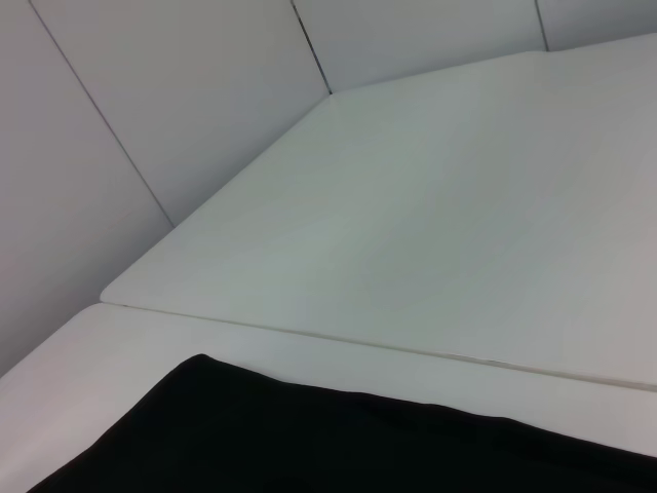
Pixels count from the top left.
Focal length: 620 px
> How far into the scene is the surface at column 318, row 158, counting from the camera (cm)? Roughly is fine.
Around 91cm.
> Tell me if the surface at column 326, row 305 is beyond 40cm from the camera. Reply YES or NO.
YES.
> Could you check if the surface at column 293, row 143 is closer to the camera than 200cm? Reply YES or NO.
YES.
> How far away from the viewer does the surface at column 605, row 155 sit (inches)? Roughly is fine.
Around 23in.
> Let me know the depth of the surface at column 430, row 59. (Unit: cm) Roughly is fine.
Around 99cm.
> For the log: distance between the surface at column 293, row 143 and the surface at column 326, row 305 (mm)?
Around 504mm.
